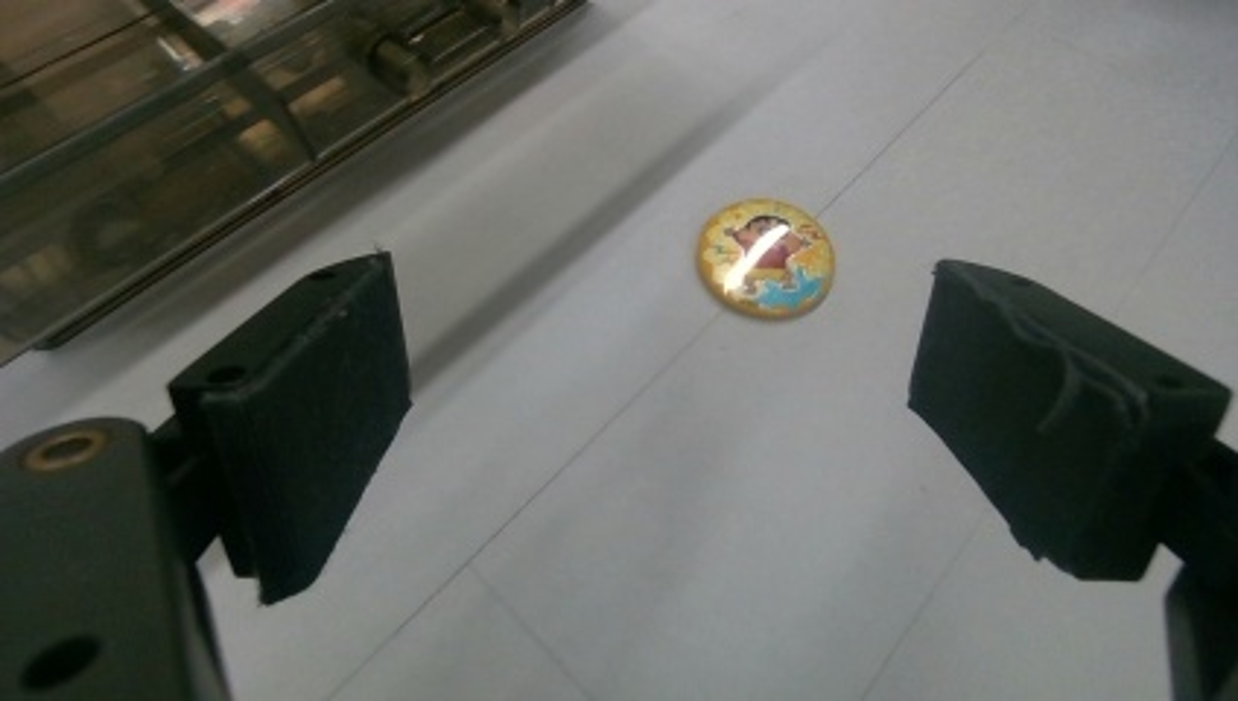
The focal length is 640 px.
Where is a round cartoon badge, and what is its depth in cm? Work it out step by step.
Location: (766, 252)
Endpoints: (699, 258), (833, 258)
Apparent span = 833 - 699 = 134 px
True span ≈ 4.3 cm
Depth = focal length * true span / apparent span = 640 * 4.3 / 134 = 20.5 cm
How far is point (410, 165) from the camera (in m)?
0.23
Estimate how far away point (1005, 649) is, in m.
0.16
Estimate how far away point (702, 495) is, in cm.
17.3
